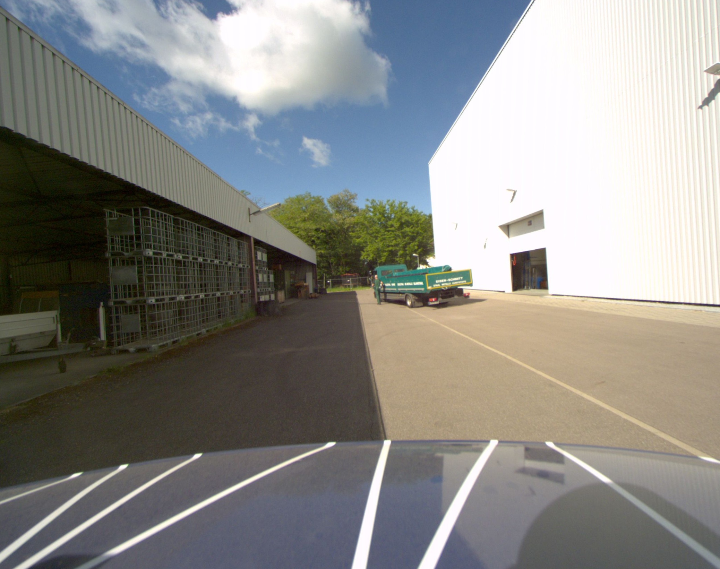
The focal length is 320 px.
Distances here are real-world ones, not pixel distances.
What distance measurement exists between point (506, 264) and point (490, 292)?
2.67m

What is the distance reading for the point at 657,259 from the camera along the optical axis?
29.9 ft

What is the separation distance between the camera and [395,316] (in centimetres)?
1403

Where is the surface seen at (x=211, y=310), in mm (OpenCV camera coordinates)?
(-4971, 882, 11261)

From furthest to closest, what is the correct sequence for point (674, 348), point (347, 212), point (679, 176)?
point (347, 212) > point (679, 176) > point (674, 348)

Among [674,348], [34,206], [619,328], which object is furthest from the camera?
[34,206]

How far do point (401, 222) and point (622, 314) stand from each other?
45.0 meters

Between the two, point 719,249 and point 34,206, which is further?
point 34,206

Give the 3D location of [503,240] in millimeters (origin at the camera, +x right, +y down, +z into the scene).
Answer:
(9406, -2874, 19735)

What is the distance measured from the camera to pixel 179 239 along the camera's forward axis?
10.2 metres

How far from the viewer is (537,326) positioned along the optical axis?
8.77 meters

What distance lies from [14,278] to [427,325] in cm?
2341

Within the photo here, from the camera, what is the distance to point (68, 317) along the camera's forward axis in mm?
8634

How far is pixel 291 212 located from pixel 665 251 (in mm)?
47054

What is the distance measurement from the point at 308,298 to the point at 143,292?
21.3 m

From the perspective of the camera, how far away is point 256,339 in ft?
33.1

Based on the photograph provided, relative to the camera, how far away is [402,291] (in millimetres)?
17318

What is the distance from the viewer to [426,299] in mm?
16564

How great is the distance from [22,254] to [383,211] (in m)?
41.4

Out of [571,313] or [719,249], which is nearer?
[719,249]

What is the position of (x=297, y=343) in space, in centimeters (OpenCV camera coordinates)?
(-167, 163, 893)

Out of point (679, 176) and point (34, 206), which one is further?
point (34, 206)

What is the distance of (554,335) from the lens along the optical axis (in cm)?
745
